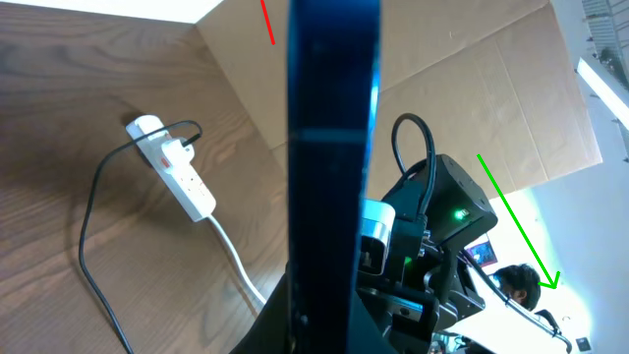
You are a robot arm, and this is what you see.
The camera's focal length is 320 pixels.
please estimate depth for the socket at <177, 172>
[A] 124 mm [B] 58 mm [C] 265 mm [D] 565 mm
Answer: D
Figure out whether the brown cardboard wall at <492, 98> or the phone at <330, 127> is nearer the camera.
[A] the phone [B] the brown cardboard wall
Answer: A
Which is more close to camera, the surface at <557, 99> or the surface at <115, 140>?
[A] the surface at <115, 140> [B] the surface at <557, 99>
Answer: A
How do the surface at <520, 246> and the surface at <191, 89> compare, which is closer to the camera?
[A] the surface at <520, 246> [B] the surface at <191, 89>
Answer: B
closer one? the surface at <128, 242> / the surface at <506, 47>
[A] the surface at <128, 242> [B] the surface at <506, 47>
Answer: A
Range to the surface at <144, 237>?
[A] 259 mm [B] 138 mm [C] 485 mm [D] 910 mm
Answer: C
